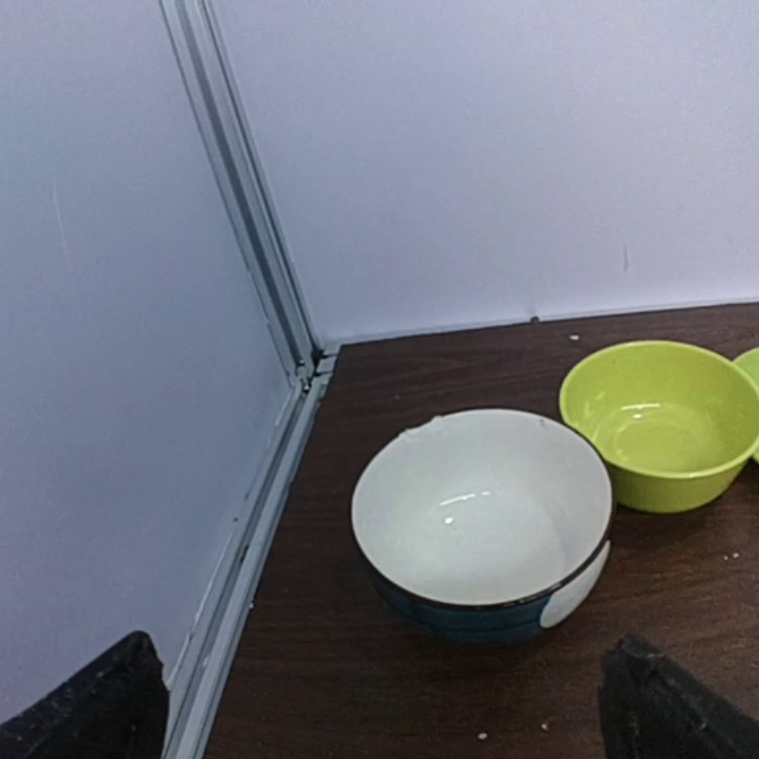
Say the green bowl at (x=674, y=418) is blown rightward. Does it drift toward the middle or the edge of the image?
the edge
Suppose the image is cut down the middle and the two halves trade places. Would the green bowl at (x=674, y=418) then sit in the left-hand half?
yes
